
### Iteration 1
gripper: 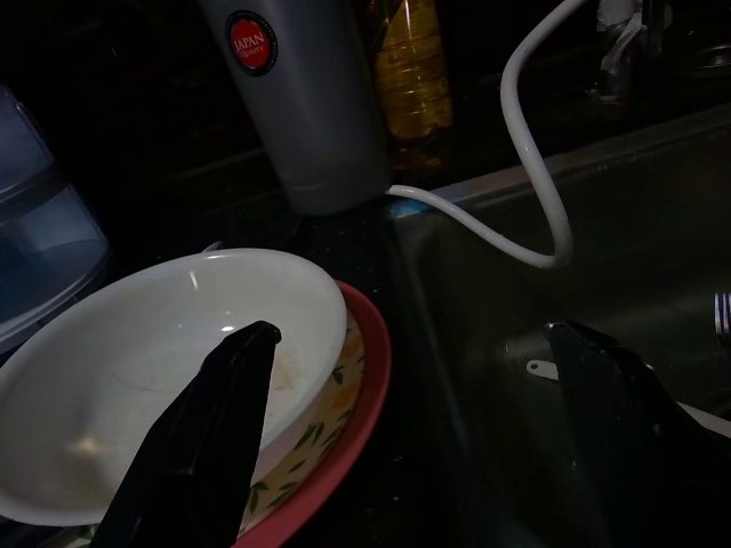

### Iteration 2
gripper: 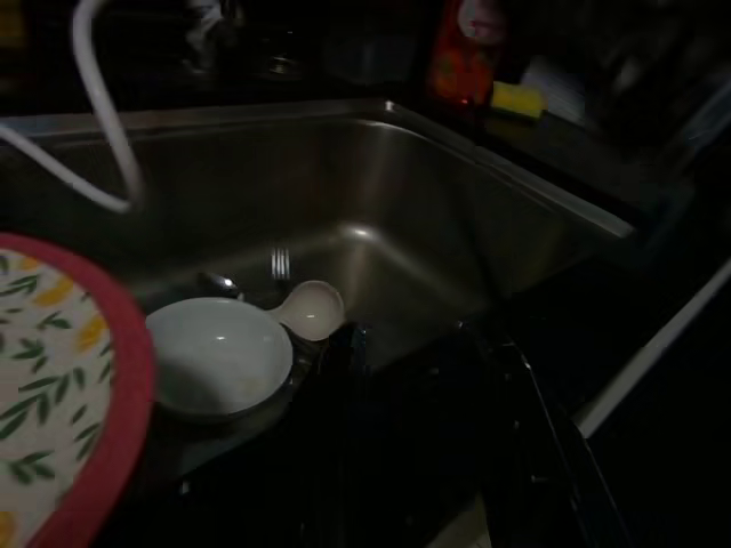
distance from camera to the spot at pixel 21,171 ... 0.37 metres
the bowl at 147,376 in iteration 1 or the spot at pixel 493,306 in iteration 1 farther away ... The spot at pixel 493,306 in iteration 1
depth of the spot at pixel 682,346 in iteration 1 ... 0.45 metres
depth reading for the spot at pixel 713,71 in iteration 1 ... 0.43 metres
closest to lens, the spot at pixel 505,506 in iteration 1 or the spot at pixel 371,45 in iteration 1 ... The spot at pixel 505,506 in iteration 1
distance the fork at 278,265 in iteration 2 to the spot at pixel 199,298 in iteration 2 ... 0.13 metres
